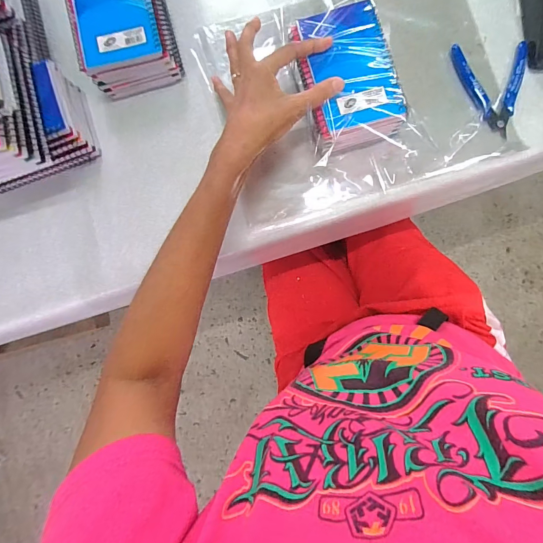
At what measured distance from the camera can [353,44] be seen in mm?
319

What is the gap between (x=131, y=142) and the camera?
0.405 metres

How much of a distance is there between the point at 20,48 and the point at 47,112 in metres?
0.076

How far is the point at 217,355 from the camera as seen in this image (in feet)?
3.875

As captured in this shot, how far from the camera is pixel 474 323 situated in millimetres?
467

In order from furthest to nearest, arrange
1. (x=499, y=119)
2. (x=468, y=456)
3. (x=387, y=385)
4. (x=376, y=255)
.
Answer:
(x=376, y=255) → (x=499, y=119) → (x=387, y=385) → (x=468, y=456)

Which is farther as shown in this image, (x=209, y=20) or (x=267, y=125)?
(x=209, y=20)

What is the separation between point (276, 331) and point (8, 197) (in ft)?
1.346

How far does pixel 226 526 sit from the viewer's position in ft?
0.710

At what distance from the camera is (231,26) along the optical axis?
386mm

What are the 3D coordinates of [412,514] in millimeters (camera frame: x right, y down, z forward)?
(74, 124, 183)

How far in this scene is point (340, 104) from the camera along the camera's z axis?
321mm

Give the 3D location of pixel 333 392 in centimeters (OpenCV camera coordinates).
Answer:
(5.1, 9.4, 27.7)

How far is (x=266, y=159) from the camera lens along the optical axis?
15.31 inches

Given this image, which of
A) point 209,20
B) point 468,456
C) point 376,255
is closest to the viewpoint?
point 468,456

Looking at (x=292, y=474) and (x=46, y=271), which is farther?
(x=46, y=271)

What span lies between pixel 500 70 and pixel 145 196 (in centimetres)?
44.4

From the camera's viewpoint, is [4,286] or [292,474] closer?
[292,474]

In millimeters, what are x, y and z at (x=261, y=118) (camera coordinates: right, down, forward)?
(-8, -143, 302)

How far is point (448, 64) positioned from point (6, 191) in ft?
1.754

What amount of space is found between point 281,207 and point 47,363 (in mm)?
1163

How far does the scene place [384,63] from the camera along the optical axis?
320 millimetres

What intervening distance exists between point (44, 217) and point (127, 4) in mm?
252
